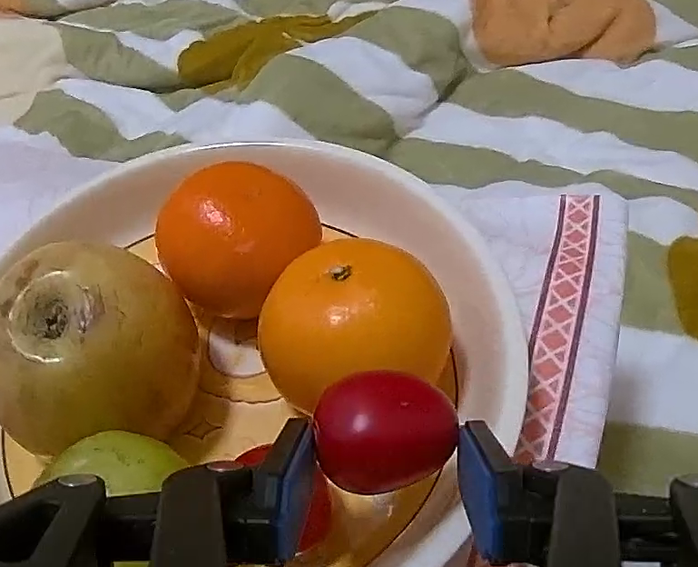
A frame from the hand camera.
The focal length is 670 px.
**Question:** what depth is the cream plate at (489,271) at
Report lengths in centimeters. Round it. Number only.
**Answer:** 22

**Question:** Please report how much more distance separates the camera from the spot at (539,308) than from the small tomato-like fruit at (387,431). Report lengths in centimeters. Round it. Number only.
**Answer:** 11

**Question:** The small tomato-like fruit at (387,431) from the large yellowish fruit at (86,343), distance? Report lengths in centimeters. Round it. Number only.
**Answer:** 9

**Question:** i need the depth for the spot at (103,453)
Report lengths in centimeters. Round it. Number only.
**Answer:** 16

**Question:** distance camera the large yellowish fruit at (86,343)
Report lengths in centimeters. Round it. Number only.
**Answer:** 18

